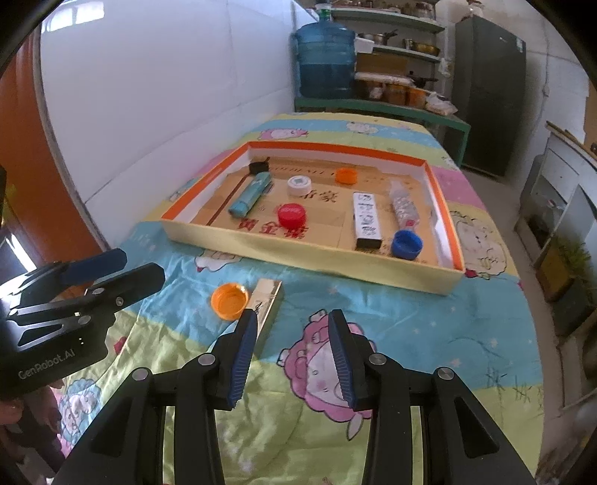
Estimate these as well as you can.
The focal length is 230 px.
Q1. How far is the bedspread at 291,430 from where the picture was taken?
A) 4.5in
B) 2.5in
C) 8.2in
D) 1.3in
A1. A

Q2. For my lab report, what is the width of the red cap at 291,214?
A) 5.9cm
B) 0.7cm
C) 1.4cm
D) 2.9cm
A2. D

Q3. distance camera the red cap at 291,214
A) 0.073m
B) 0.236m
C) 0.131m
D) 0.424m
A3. B

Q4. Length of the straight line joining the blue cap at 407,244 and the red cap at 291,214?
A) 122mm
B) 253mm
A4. A

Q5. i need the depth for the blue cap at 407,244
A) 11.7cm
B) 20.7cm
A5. B

